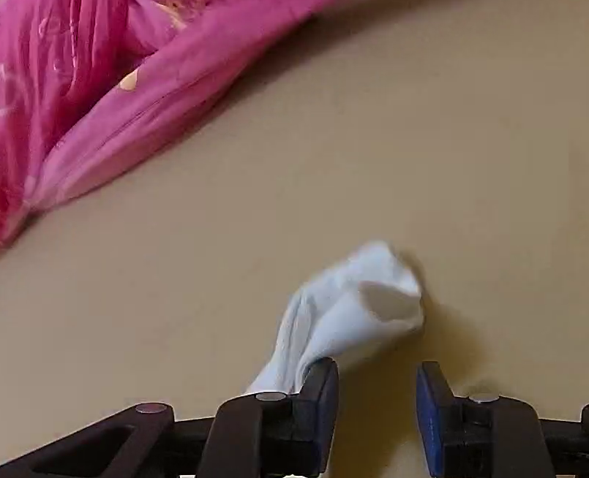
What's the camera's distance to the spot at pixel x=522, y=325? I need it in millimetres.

170

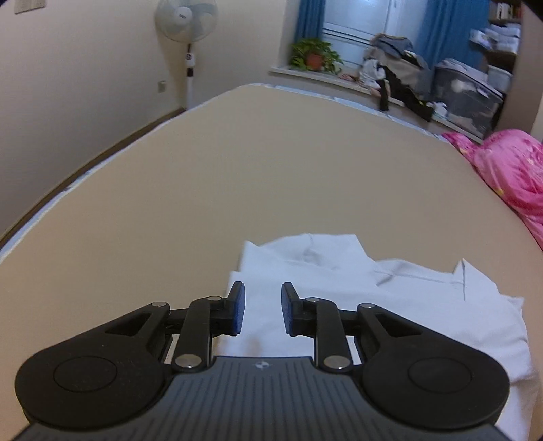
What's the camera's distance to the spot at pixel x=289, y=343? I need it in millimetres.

207

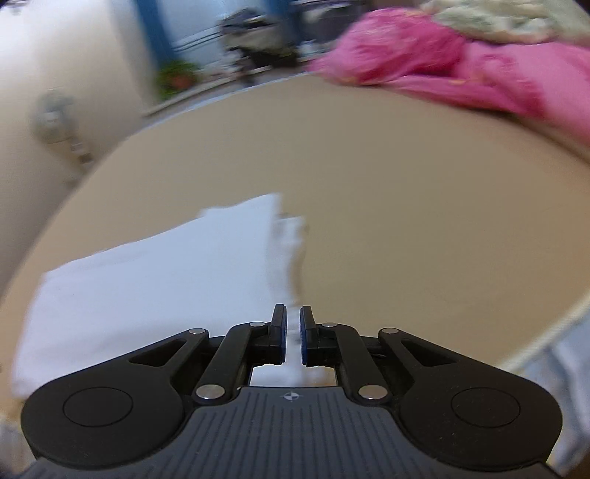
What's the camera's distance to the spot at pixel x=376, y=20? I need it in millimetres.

803

